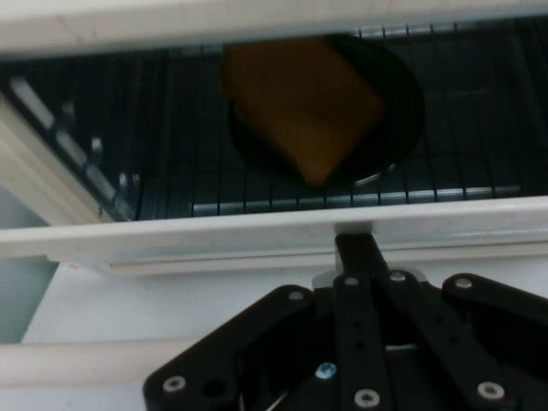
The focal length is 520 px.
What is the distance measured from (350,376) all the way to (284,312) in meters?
0.034

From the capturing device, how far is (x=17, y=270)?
50.0 centimetres

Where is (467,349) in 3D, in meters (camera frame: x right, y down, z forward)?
(0.039, 0.030, 0.107)

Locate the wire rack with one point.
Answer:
(479, 128)

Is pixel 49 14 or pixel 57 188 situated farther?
pixel 57 188

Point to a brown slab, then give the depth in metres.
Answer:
(300,104), 0.417 metres

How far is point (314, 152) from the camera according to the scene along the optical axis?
1.309 ft

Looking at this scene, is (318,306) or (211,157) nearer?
(318,306)

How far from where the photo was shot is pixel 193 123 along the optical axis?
19.66 inches

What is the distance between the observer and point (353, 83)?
428 mm

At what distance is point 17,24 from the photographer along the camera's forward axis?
202 millimetres

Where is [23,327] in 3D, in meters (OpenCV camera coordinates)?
(-0.234, 0.115, 0.487)

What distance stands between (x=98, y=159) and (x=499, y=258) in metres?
0.340

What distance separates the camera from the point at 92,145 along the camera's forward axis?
0.366m

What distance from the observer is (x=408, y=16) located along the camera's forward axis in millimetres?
198

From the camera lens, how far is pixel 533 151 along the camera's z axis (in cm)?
44.0

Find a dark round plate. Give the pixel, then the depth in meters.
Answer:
(402, 112), 0.416 meters

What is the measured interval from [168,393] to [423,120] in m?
0.343

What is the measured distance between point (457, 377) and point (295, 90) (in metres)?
0.348

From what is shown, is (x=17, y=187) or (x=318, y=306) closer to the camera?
(x=318, y=306)
